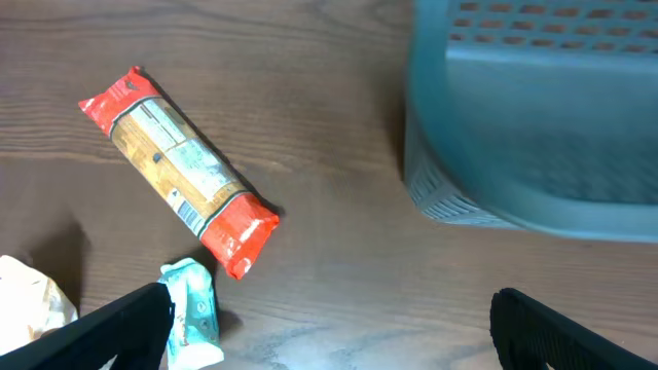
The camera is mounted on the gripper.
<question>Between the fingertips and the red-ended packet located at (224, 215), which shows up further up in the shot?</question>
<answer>the red-ended packet located at (224, 215)</answer>
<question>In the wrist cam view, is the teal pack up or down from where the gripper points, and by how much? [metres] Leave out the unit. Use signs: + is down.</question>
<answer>+0.22</answer>
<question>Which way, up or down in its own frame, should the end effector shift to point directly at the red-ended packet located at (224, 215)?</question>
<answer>down</answer>
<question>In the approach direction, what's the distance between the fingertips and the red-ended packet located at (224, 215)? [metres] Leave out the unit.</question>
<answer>0.25</answer>
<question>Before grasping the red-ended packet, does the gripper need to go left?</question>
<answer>yep</answer>
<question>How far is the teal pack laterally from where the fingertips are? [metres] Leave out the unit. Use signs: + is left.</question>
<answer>+0.13</answer>
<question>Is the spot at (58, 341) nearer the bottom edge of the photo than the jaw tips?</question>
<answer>yep</answer>
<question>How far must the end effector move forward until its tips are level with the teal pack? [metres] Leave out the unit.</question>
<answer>0.15</answer>
